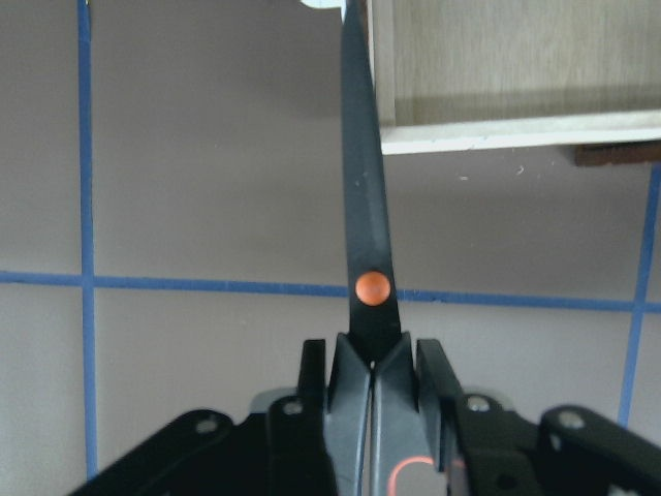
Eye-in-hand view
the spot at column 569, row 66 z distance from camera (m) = 0.294
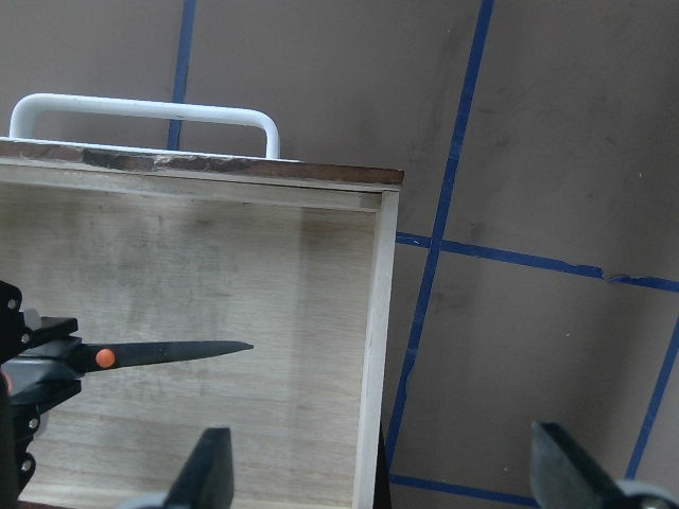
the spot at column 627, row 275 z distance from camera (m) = 0.436
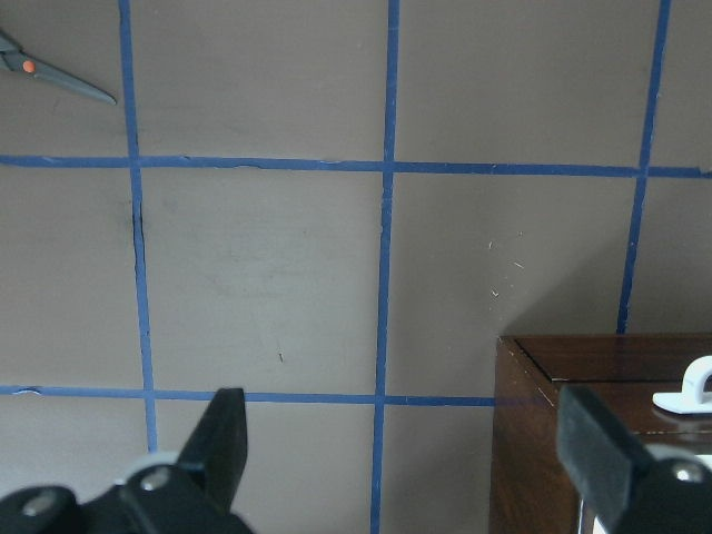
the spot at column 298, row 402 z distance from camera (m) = 0.529
